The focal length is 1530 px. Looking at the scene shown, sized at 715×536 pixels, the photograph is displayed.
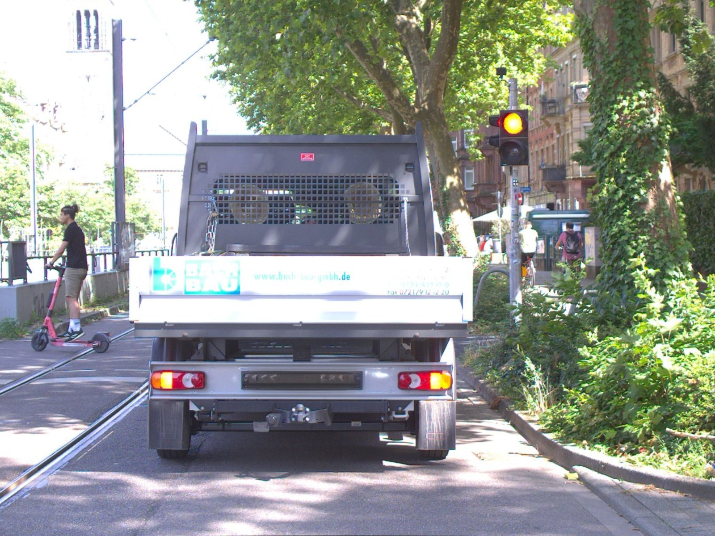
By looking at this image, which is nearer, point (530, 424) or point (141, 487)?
point (141, 487)

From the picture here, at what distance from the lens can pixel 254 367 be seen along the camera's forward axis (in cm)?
1045

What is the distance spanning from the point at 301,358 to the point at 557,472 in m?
2.26

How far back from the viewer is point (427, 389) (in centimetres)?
961

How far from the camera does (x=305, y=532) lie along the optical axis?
799 cm

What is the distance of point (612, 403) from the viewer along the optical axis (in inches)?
414

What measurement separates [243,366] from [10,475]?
1.74m

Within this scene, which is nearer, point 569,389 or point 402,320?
point 402,320

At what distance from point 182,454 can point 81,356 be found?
10316mm

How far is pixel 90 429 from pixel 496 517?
4681 mm

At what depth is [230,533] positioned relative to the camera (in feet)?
25.9

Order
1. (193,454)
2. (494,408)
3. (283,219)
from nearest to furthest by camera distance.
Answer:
1. (193,454)
2. (283,219)
3. (494,408)

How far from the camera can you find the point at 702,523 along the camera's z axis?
811cm

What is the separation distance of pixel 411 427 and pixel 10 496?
2794mm

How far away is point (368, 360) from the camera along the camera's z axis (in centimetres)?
1118

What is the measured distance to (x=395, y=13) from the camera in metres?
28.9

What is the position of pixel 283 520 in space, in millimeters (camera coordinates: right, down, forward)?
(-397, 1351, 8257)

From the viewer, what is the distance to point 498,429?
486 inches

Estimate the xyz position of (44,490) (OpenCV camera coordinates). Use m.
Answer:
(-1.92, 1.35, 9.33)

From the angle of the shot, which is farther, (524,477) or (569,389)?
(569,389)

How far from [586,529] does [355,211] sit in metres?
4.17

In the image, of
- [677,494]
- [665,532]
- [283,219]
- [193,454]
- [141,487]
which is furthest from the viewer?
[283,219]

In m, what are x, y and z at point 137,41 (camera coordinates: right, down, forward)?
(-5.59, -5.73, 38.83)
